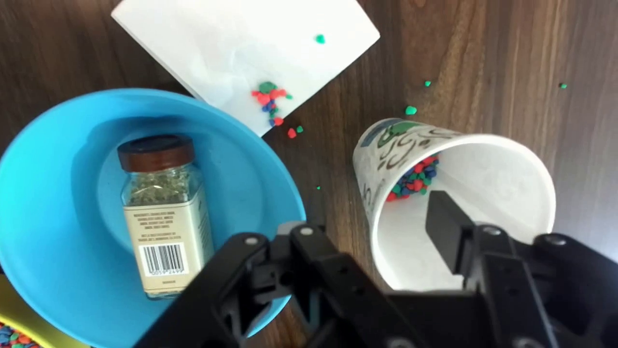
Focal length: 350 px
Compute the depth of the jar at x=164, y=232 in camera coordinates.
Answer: 22.4 cm
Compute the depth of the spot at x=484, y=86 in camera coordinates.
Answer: 26.2 cm
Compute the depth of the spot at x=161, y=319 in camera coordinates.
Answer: 8.4 cm
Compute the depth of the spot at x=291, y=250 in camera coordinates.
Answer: 12.1 cm
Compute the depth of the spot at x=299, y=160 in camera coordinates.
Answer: 26.8 cm
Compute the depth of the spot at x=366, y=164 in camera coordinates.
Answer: 21.3 cm
